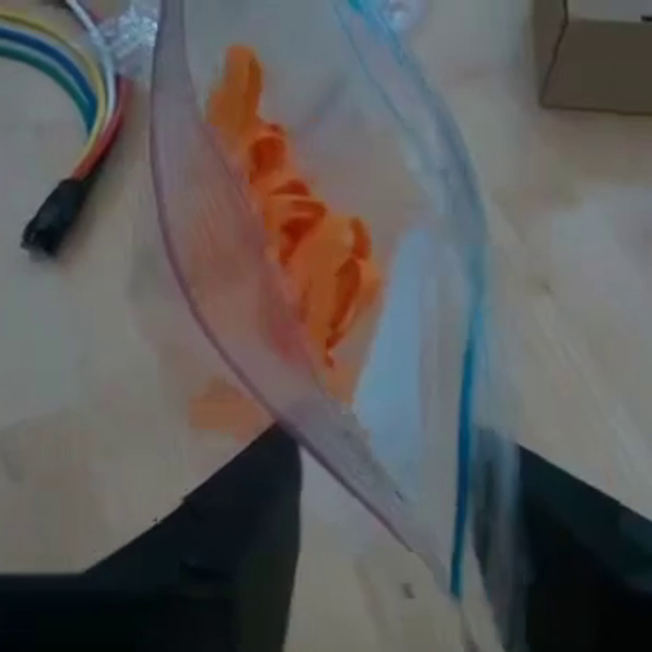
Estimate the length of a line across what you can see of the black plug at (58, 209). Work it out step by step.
True size ≈ 4.2 cm
Edges: (34, 251), (76, 180)
Size in the image = √((76 − 34)² + (251 − 180)²) = 82 px
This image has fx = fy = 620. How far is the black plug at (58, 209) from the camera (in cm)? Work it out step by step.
Depth = focal length × true size ÷ size in the image = 620 × 4.2 ÷ 82 = 31.8 cm
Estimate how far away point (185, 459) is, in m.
0.254
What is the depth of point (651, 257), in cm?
29.4
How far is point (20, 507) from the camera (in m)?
0.247
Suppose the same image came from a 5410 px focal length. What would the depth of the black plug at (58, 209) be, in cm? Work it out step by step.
Depth = focal length × true size ÷ size in the image = 5410 × 4.2 ÷ 82 = 277.1 cm
